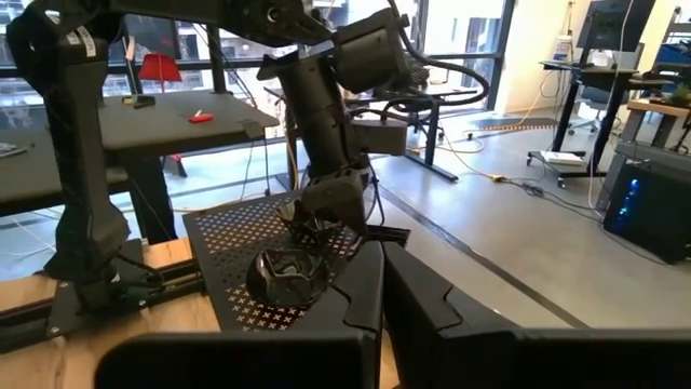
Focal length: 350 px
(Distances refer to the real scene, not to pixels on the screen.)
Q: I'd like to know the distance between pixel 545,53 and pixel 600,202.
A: 288.4 centimeters
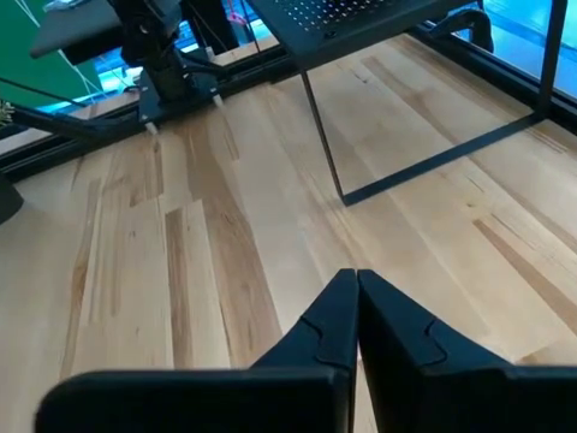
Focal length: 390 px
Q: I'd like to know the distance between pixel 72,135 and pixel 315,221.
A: 41.9 centimeters
